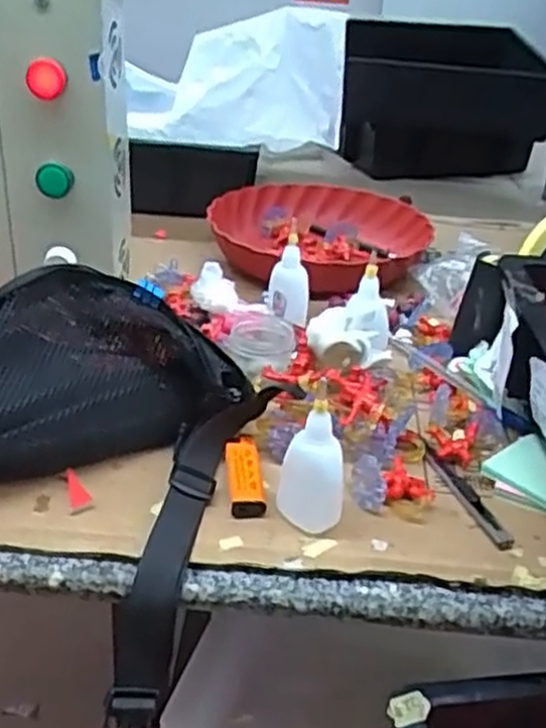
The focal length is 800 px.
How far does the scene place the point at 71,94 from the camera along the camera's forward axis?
25.96 inches

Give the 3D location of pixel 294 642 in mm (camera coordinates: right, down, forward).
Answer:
(18, 236, 664)

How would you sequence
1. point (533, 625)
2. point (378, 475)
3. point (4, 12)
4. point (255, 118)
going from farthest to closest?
point (255, 118) > point (4, 12) > point (378, 475) > point (533, 625)

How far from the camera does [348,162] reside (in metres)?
1.390

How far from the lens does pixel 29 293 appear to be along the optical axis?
564mm

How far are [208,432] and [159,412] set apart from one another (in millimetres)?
38

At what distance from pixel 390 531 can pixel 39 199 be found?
41.1cm

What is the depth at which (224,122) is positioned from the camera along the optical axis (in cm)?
100.4

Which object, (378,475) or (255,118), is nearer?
(378,475)

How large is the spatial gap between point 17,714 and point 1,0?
41.16 inches

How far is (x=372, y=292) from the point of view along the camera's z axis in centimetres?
70.0

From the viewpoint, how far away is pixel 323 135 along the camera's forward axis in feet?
3.545

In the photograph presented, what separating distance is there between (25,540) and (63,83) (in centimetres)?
36.8

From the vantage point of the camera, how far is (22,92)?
657 mm

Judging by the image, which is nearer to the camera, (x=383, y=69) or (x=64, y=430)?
(x=64, y=430)

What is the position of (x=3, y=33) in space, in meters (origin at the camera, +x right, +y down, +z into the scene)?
(-0.214, -0.261, 0.646)

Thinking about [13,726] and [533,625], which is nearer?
[533,625]

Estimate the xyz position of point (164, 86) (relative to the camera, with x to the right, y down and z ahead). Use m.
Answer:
(-0.177, -0.454, 1.330)

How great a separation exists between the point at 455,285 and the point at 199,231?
352 millimetres

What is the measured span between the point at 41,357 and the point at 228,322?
20.8cm

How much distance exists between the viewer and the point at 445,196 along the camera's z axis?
4.372ft

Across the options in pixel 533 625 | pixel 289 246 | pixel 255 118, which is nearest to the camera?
pixel 533 625

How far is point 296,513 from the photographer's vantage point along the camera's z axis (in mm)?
511
